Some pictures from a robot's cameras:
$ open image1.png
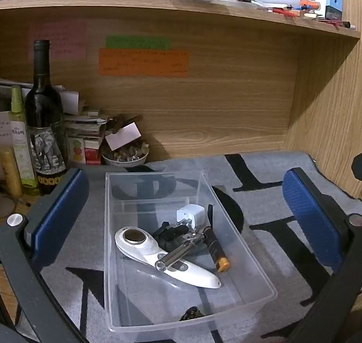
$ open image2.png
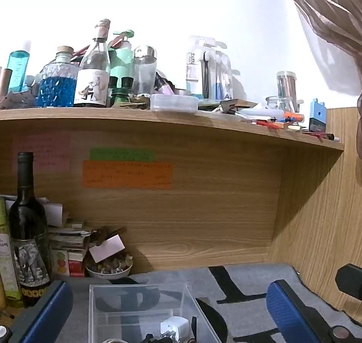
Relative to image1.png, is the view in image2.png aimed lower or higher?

higher

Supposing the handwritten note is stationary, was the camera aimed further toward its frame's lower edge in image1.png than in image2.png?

yes

